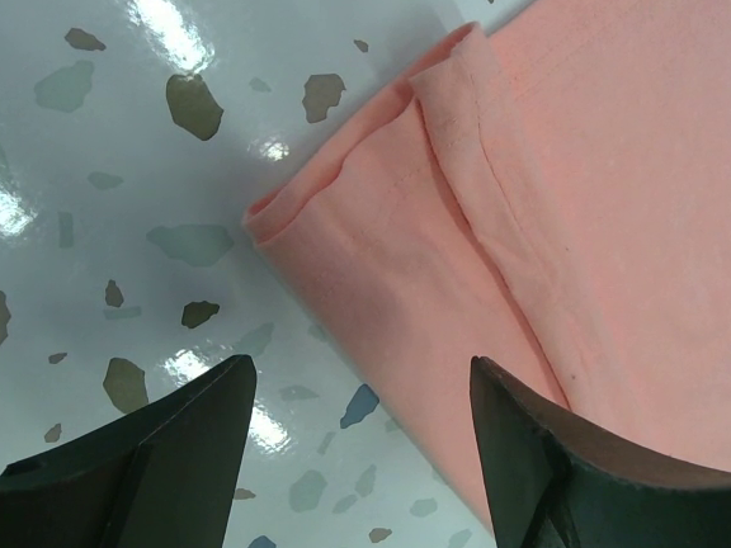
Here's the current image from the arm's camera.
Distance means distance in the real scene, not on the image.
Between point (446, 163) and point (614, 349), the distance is 13.9 centimeters.
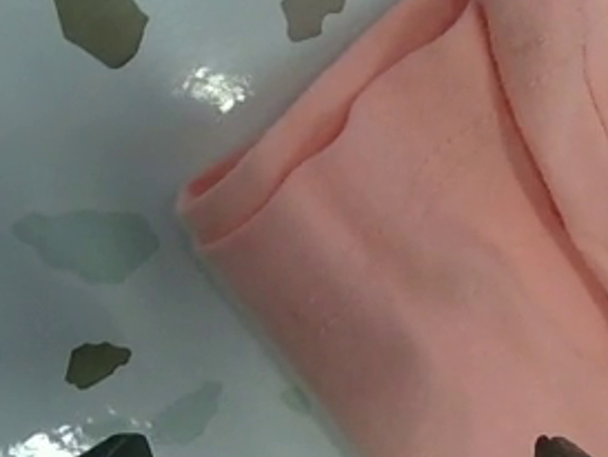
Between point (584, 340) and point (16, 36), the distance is 13.7 centimeters.
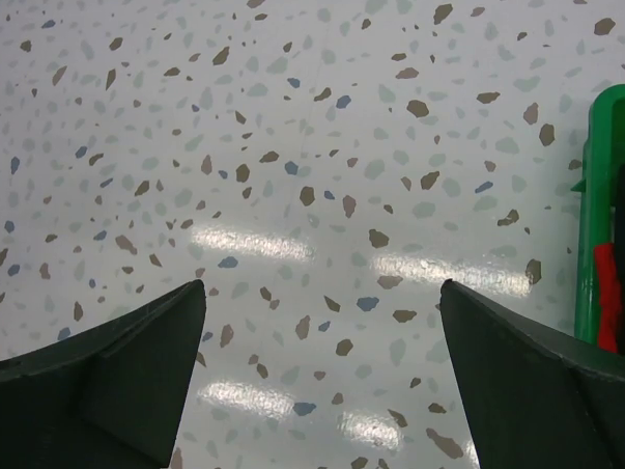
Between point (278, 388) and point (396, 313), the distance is 12.0 centimeters.
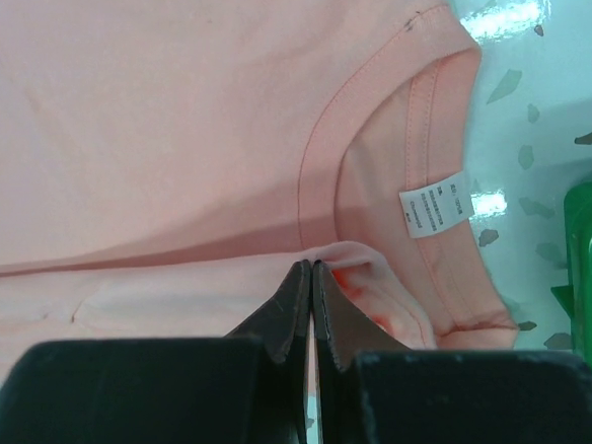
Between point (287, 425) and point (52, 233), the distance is 26.4 centimeters.
